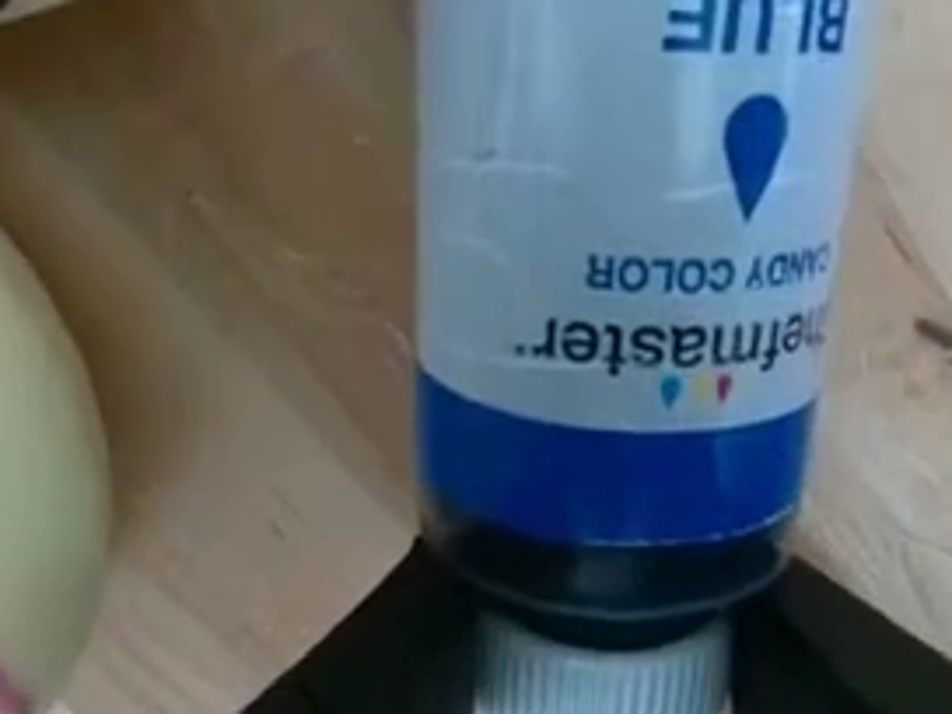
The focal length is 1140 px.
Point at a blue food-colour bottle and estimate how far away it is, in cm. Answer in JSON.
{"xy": [652, 145], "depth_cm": 8.0}
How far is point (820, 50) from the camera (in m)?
0.081
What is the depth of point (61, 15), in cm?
10.3
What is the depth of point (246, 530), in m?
0.124
